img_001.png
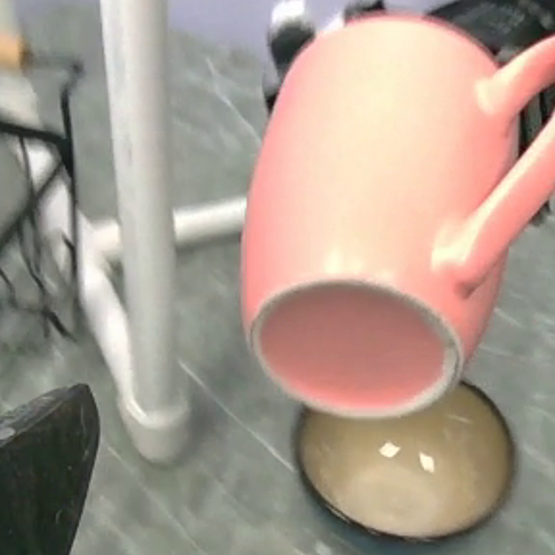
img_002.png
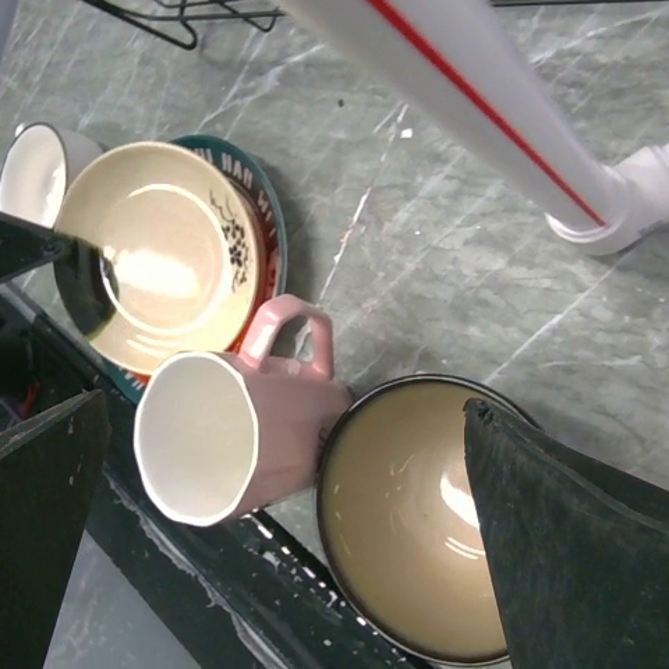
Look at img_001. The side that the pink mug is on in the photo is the right.
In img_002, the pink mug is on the left.
